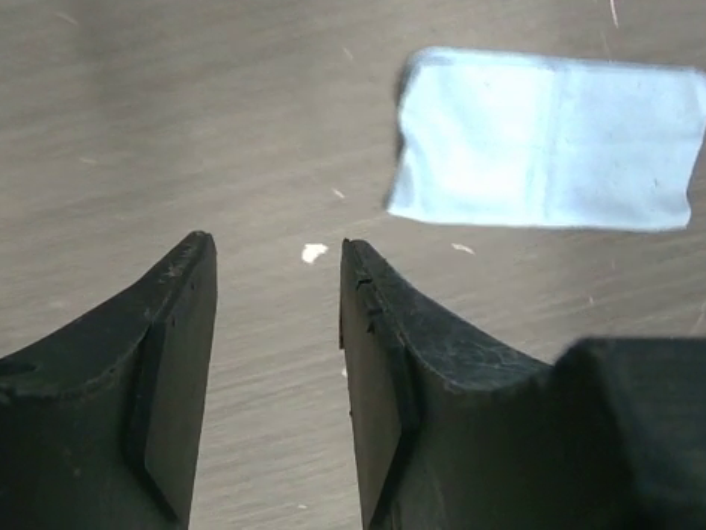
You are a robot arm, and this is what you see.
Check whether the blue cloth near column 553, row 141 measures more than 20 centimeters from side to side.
No

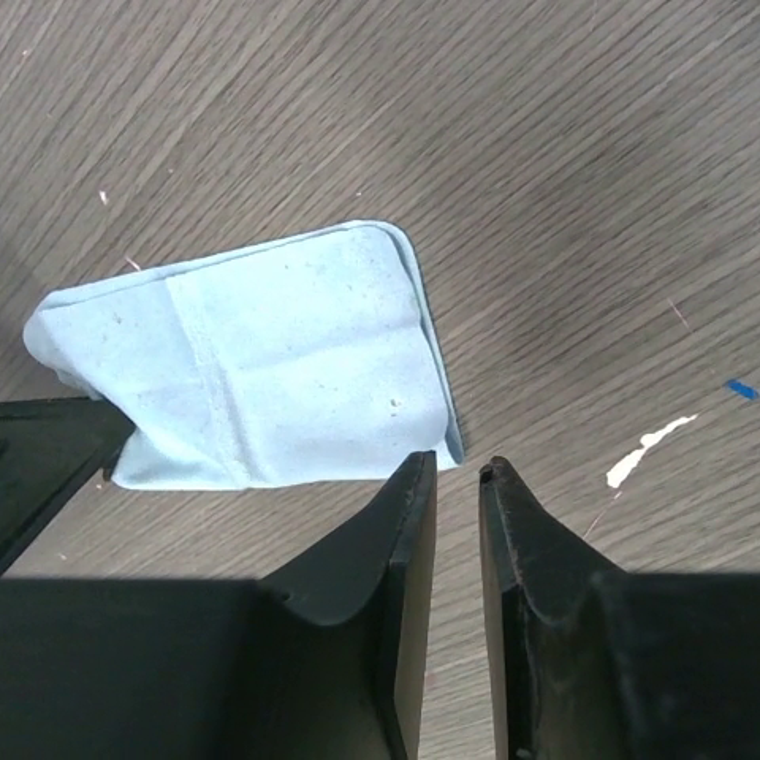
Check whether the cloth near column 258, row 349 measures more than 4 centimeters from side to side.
Yes

